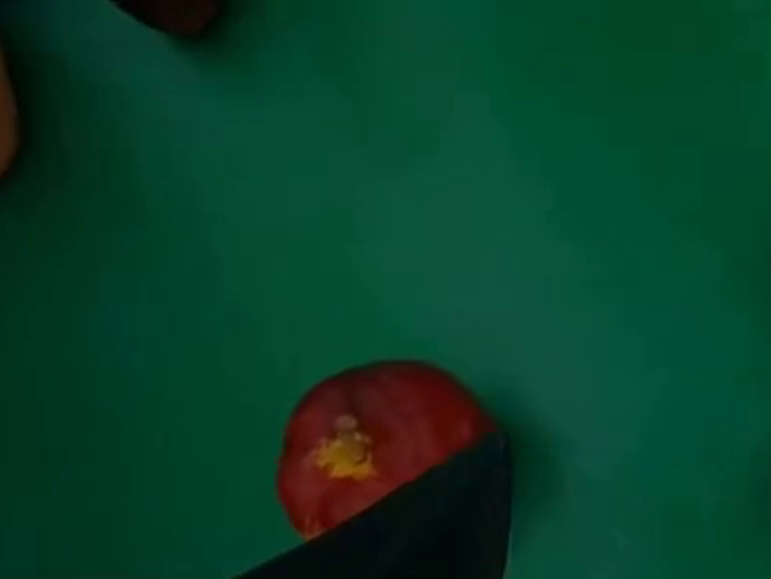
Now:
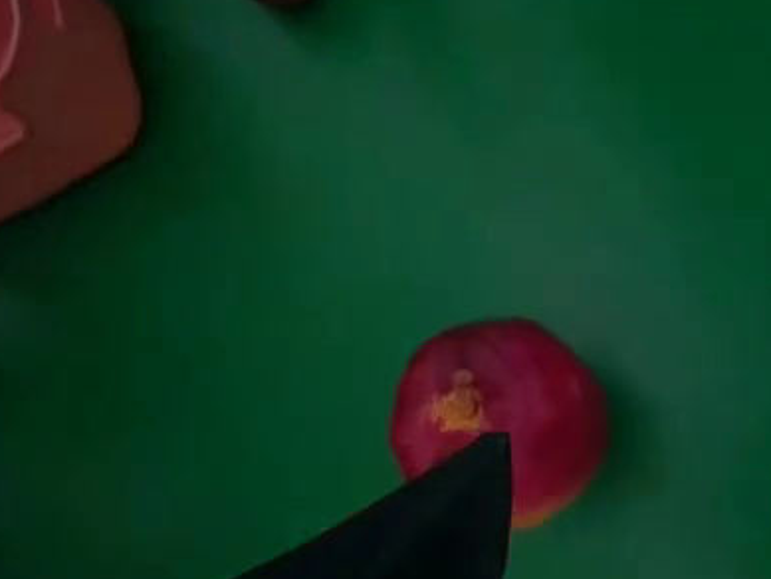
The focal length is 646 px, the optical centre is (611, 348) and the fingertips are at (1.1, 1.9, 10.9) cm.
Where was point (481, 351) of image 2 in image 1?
[371, 395]
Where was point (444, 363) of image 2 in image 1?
[333, 408]
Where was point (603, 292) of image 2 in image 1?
[505, 330]
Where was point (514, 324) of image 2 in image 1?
[407, 367]
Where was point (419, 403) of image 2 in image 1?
[306, 448]
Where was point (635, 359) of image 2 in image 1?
[536, 397]
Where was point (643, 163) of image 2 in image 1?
[544, 199]
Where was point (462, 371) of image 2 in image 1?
[346, 418]
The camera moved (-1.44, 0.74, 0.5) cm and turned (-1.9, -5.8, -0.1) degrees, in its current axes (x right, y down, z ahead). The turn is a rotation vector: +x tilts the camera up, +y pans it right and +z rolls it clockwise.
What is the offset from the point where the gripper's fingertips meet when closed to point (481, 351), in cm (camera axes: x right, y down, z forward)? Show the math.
In image 1: (371, 395)
Lens distortion: small
Without the rotation = (371, 395) rotated by (1.9, 5.8, 0.1) degrees = (443, 372)
Disparity in x = 443 - 481 = -38 px
Pixels from centre = 443 - 611 = -168 px
Depth = (focal length · move right - pixels from centre · move ahead) / disparity = (646 · (-1.44) - (-168) · 0.5) / (-38) = (-930.24 - (-84)) / (-38) = -846.24 / (-38) = 22.3 cm
Right of the camera = (x - centre x) · depth / focal length = (481 - 611) · 22.3 / 646 = -4.5 cm
Down from the camera = (y - centre y) · depth / focal length = (351 - 348) · 22.3 / 646 = 0.1 cm
From the fingertips = (right, down, depth) - fingertips = (-4.5, 0.1, 22.3) - (1.1, 1.9, 10.9) = (-5.6, -1.8, 11.4) cm
Between the fingers? no
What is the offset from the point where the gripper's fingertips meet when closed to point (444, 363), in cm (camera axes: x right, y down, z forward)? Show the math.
In image 1: (333, 408)
Lens distortion: small
Without the rotation = (333, 408) rotated by (1.9, 5.8, 0.1) degrees = (408, 384)
Disparity in x = 408 - 444 = -36 px
Pixels from centre = 408 - 611 = -203 px
Depth = (focal length · move right - pixels from centre · move ahead) / disparity = (646 · (-1.44) - (-203) · 0.5) / (-36) = (-930.24 - (-101.5)) / (-36) = -828.74 / (-36) = 23.0 cm
Right of the camera = (x - centre x) · depth / focal length = (444 - 611) · 23.0 / 646 = -5.9 cm
Down from the camera = (y - centre y) · depth / focal length = (363 - 348) · 23.0 / 646 = 0.5 cm
From the fingertips = (right, down, depth) - fingertips = (-5.9, 0.5, 23.0) - (1.1, 1.9, 10.9) = (-7.0, -1.4, 12.1) cm
Between the fingers? no
